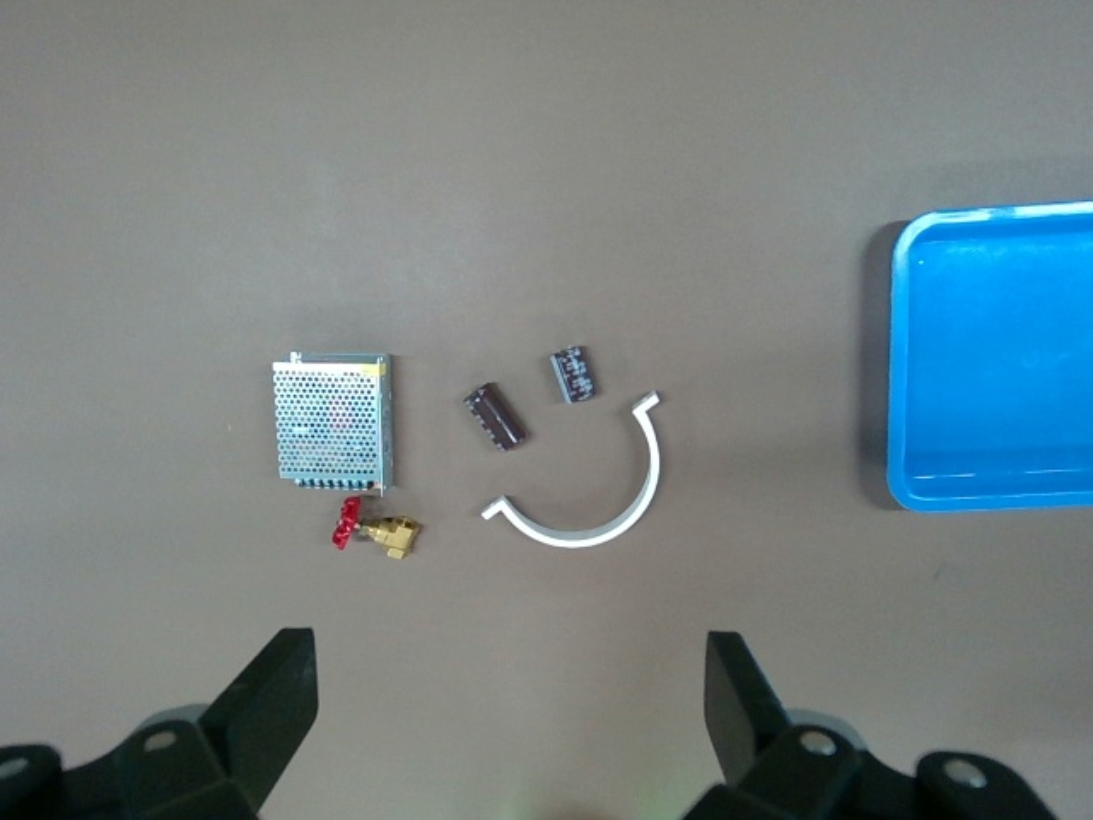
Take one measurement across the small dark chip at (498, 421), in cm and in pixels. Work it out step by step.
True size ≈ 6.3 cm
Opposite edges: (476, 388), (514, 445)
Apparent size = √((514 - 476)² + (445 - 388)²) = 69 px
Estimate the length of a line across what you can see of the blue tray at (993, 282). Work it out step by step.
True size ≈ 26.2 cm
Opposite edges: (990, 209), (990, 508)
Apparent size = 508 - 209 = 299 px
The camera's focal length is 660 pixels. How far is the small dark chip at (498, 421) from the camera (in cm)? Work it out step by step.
Distance from the camera = focal length · true size / apparent size = 660 · 6.3 / 69 = 60.3 cm
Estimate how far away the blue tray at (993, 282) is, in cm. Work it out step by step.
Distance from the camera = focal length · true size / apparent size = 660 · 26.2 / 299 = 57.8 cm
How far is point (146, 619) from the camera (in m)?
0.691
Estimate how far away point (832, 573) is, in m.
0.644
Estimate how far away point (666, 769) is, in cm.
69.1
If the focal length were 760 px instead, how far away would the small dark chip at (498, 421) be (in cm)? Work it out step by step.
Distance from the camera = focal length · true size / apparent size = 760 · 6.3 / 69 = 69.4 cm
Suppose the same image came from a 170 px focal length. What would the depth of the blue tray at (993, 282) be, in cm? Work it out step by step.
Distance from the camera = focal length · true size / apparent size = 170 · 26.2 / 299 = 14.9 cm
